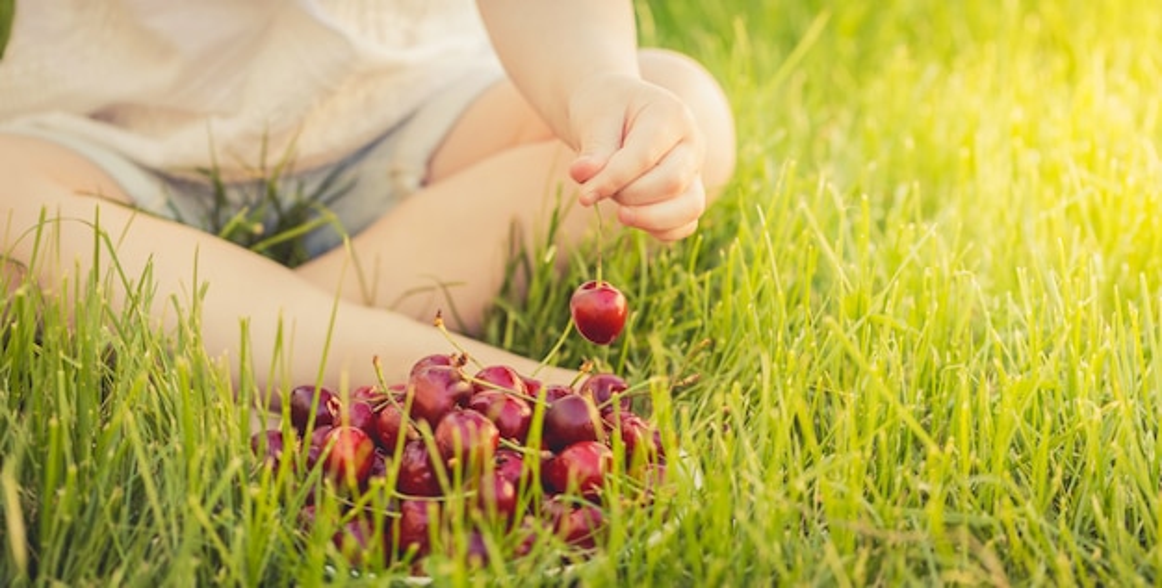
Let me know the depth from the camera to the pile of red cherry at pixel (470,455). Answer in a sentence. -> From the viewpoint of this photo, the pile of red cherry at pixel (470,455) is 0.808 m away.
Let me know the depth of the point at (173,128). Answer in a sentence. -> From the viewpoint of this photo, the point at (173,128) is 1.138 m away.
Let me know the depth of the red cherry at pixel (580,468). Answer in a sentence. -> From the viewpoint of this photo, the red cherry at pixel (580,468) is 0.822 m away.
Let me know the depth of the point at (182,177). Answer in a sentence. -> From the viewpoint of this photo, the point at (182,177) is 1.140 m away.
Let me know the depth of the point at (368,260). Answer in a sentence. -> From the viewpoint of this photo, the point at (368,260) is 1.072 m away.
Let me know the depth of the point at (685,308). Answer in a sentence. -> From the viewpoint of this photo, the point at (685,308) is 1.049 m away.
